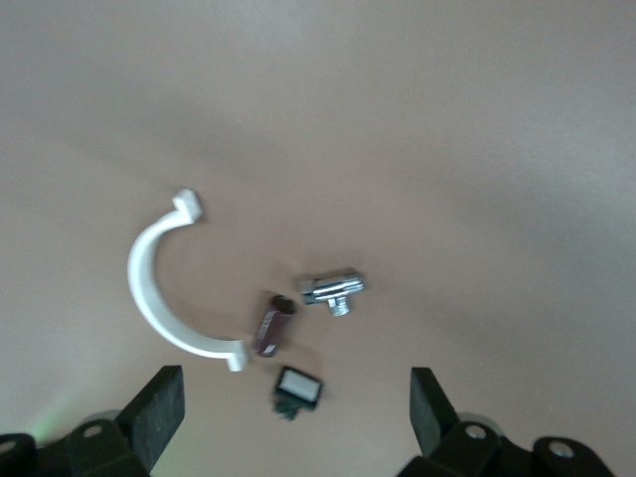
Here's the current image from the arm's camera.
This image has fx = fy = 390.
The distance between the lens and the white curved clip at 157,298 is 0.422 m.
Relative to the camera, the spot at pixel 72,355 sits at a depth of 0.480 m.
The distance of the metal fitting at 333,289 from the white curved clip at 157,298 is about 0.201 m.
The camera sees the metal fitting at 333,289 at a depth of 0.366 m.
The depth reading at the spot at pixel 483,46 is 0.290 m.
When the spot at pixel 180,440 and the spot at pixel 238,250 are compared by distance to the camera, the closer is the spot at pixel 238,250.
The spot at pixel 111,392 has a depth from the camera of 0.494 m.
